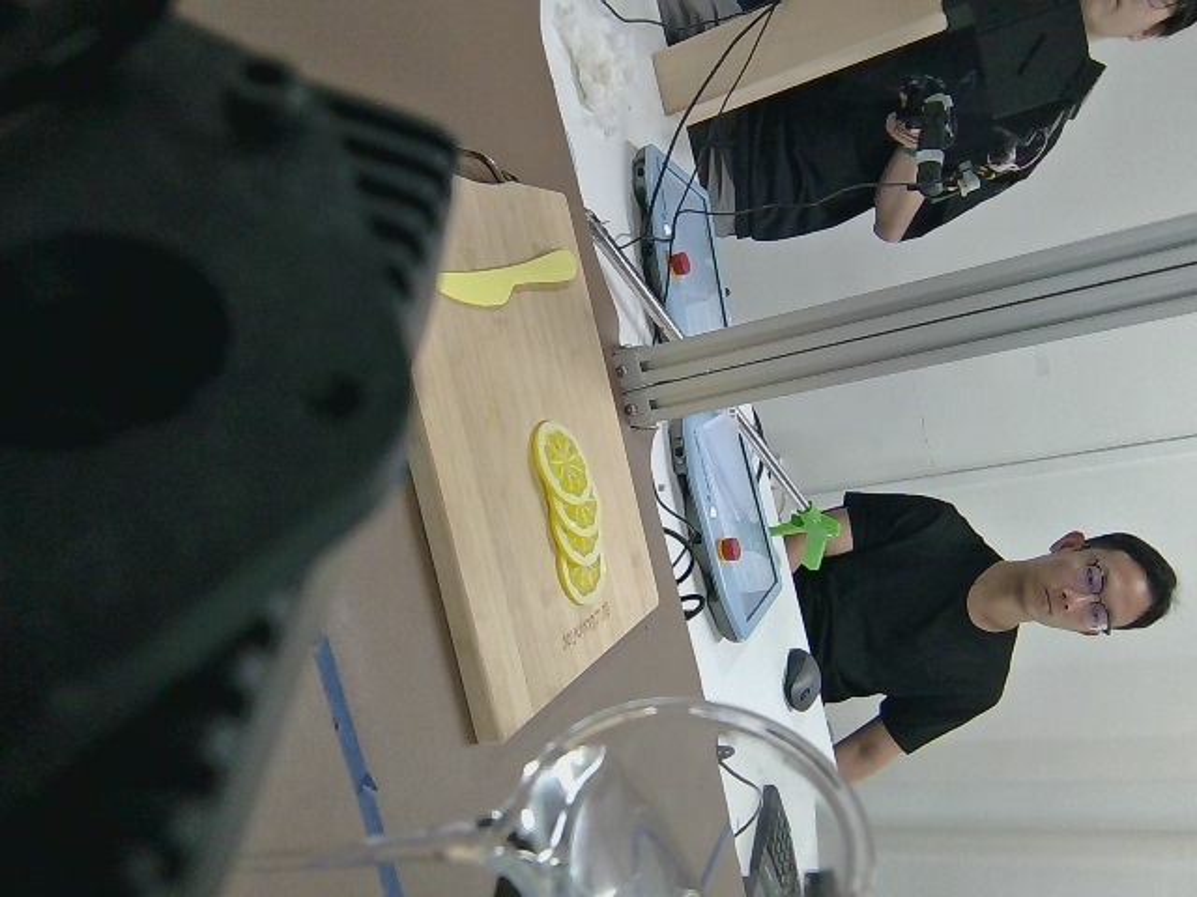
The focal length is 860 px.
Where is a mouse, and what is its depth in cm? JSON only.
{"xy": [805, 677], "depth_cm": 131.7}
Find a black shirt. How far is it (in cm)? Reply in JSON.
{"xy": [891, 630], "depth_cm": 174.1}
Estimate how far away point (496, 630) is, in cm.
48.6
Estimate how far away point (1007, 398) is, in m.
2.365
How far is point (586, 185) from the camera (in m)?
0.987
